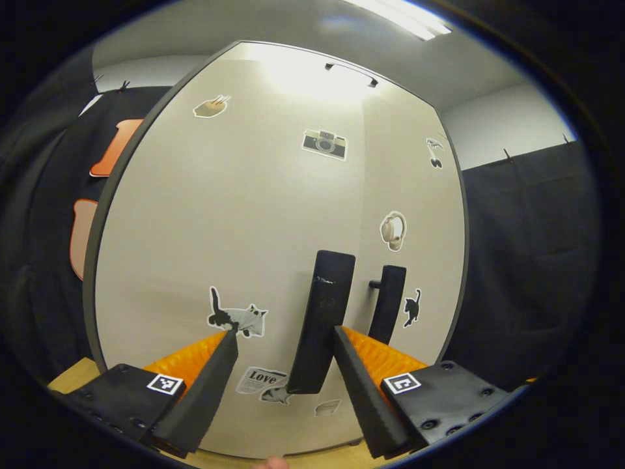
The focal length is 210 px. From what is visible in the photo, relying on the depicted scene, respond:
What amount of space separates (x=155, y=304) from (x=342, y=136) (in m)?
0.293

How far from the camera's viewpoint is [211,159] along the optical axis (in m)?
0.178

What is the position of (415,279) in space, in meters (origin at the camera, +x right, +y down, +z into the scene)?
(0.128, 0.062, 0.231)

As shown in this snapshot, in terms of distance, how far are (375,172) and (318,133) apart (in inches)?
3.41

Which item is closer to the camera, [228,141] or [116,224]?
[116,224]

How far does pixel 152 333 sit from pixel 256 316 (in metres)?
0.104

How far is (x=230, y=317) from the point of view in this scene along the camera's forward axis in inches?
6.19

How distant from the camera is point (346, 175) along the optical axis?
22.3 cm

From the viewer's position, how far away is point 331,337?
0.143 meters

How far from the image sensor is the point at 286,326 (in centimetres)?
17.2

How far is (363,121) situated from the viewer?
10.11 inches

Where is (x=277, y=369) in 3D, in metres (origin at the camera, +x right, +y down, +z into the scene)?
(-0.029, 0.148, 0.161)

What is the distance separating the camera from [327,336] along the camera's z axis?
0.467 ft

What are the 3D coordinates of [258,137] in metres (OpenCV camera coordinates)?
(-0.055, -0.120, 0.199)

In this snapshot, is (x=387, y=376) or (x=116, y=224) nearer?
(x=387, y=376)

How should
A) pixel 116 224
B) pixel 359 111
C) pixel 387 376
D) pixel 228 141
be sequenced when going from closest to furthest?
1. pixel 387 376
2. pixel 116 224
3. pixel 228 141
4. pixel 359 111

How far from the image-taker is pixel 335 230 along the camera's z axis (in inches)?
8.04

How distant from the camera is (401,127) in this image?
11.24 inches

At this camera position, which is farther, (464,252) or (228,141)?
(464,252)

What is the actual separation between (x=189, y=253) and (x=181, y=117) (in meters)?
0.186

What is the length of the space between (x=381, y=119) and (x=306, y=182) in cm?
20.3

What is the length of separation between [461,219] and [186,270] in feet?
1.307

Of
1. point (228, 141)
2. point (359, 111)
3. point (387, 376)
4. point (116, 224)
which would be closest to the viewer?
point (387, 376)
